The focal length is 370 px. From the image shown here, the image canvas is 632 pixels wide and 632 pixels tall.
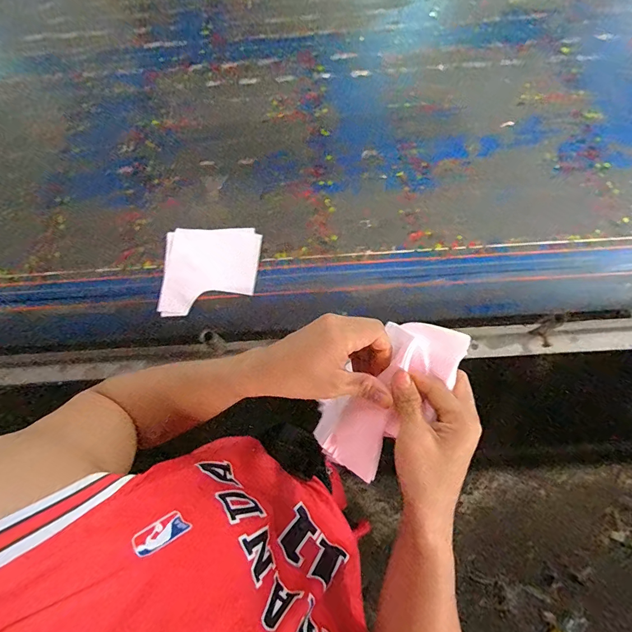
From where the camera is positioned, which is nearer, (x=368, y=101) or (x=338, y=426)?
(x=338, y=426)

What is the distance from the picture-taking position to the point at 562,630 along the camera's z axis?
1.215 m

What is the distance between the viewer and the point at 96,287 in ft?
2.035

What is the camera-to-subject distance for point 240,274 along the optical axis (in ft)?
2.037

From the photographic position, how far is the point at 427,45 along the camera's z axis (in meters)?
0.795

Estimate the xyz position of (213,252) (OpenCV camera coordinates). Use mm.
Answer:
(-172, -107, 626)

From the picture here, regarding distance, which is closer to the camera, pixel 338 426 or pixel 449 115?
pixel 338 426

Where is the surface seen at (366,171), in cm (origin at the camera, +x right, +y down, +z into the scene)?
(9.4, -26.7, 68.8)

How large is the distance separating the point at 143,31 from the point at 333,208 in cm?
64.3

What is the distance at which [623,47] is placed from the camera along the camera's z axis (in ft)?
2.539

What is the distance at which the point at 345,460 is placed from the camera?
383 millimetres

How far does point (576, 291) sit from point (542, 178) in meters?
0.216

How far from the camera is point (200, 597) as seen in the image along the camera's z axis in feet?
0.763

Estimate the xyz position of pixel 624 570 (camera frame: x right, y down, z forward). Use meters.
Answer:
(1.094, 0.900, 1.318)

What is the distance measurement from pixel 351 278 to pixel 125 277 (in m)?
0.383

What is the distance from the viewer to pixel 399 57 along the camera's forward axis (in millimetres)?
785

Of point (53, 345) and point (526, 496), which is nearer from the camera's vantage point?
point (53, 345)

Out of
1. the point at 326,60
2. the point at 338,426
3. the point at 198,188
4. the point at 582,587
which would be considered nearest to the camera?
the point at 338,426

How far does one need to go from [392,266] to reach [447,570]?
16.82 inches

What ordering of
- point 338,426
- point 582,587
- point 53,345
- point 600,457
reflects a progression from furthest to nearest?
1. point 600,457
2. point 582,587
3. point 53,345
4. point 338,426

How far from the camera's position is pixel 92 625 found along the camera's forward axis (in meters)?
0.182

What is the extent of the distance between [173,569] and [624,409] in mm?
1755

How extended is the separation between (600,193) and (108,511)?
0.832m
